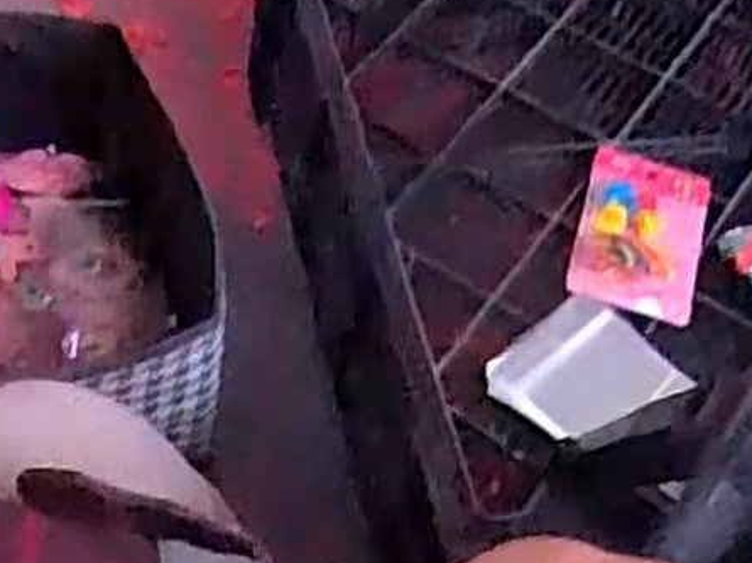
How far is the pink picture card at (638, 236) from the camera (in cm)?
80.7
